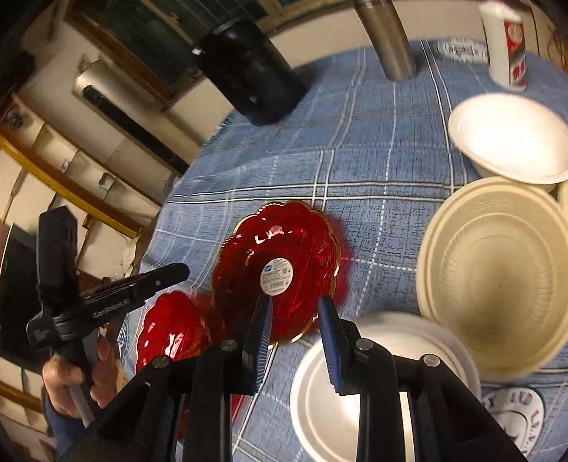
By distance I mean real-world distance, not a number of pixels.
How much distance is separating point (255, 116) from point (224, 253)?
30.2cm

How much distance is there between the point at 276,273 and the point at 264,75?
0.356 m

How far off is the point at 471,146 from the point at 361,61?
0.393 meters

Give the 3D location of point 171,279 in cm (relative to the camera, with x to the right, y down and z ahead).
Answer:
(-10.9, 4.6, 19.8)

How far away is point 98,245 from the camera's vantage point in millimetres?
1591

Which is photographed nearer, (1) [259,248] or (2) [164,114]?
(1) [259,248]

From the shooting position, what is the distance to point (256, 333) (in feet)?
0.283

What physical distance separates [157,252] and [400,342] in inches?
18.85

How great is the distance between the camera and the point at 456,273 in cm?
14.9

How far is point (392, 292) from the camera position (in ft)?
0.576

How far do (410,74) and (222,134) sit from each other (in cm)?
45.1

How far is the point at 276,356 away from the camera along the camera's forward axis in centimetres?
20.2

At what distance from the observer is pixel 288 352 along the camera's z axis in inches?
7.80

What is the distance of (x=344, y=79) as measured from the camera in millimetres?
379

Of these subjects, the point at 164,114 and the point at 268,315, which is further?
the point at 164,114

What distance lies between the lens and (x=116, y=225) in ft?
5.502

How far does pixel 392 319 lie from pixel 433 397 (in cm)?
8.2

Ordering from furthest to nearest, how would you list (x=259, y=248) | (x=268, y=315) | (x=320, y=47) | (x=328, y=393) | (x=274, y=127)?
1. (x=320, y=47)
2. (x=274, y=127)
3. (x=259, y=248)
4. (x=328, y=393)
5. (x=268, y=315)

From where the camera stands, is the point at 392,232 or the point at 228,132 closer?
the point at 392,232

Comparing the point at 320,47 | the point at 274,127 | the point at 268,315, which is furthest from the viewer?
the point at 320,47

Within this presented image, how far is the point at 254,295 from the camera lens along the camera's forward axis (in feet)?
0.834

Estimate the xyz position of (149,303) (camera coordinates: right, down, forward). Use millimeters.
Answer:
(-266, 139, 375)

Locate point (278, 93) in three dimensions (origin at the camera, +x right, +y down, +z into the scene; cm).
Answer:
(-1.3, -26.9, 38.7)
